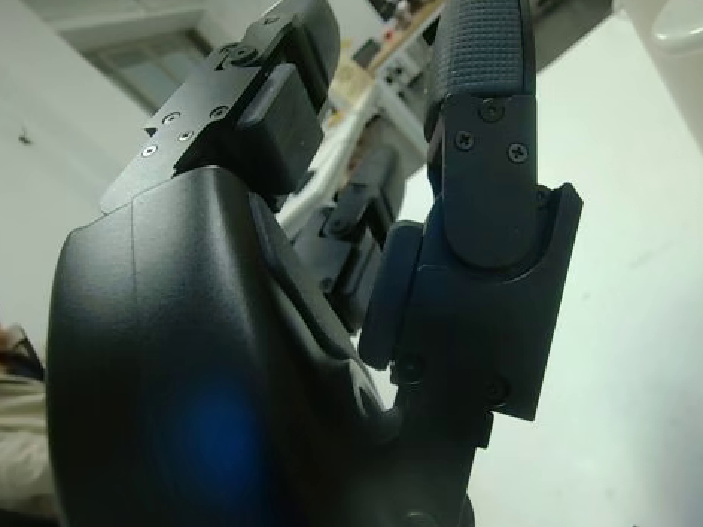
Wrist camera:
**Question:** How far is the surface at column 565, row 481 from me, looking through this camera?
1. 30 centimeters
2. 17 centimeters
**Answer:** 2

**Question:** the depth at the surface at column 131, row 27?
1. 769 centimeters
2. 164 centimeters
3. 355 centimeters
**Answer:** 3

**Question:** Who's farther from the camera here, the surface at column 581, row 294 or the surface at column 699, row 325?
1. the surface at column 581, row 294
2. the surface at column 699, row 325
**Answer:** 1

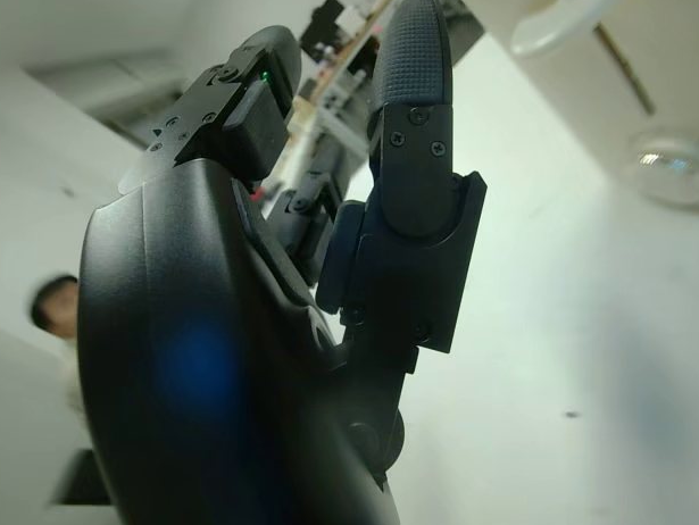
**Question:** How far is the surface at column 517, row 380 from me, looking through this camera?
1. 18 centimeters
2. 12 centimeters
3. 8 centimeters
**Answer:** 1

**Question:** the depth at the surface at column 592, row 276?
1. 35 centimeters
2. 18 centimeters
**Answer:** 2

**Question:** Who's farther from the camera here, the surface at column 524, row 156 or the surface at column 426, row 491?
1. the surface at column 524, row 156
2. the surface at column 426, row 491
**Answer:** 1

